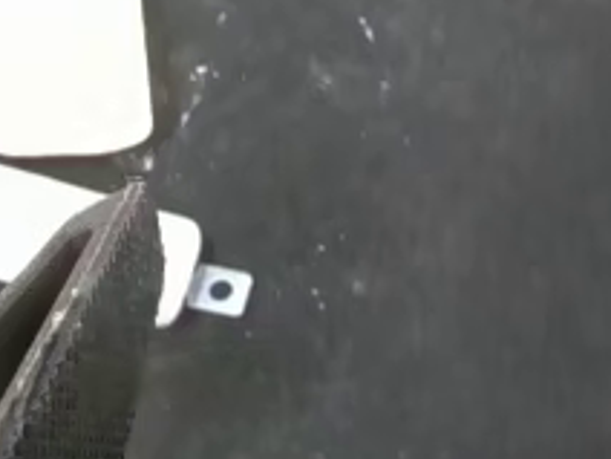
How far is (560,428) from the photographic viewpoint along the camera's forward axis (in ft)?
1.038

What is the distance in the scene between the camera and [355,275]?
0.332 m

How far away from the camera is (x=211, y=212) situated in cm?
33.7

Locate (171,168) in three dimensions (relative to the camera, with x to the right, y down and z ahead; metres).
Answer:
(-0.046, -0.022, 0.342)

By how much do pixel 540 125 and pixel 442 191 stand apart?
0.054 meters

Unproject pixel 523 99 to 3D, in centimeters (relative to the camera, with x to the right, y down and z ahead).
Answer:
(8.9, -5.3, 37.2)

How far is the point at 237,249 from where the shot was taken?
332mm

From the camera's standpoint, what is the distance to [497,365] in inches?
12.75

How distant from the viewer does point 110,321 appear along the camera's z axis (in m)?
0.106

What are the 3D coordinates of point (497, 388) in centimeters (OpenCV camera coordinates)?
(6.8, 5.5, 32.0)

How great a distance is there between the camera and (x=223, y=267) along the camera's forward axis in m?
0.329

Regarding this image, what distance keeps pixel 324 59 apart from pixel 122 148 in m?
0.086

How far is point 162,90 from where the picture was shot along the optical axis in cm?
35.5

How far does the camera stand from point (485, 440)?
312 mm

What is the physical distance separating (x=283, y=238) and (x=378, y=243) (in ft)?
0.112
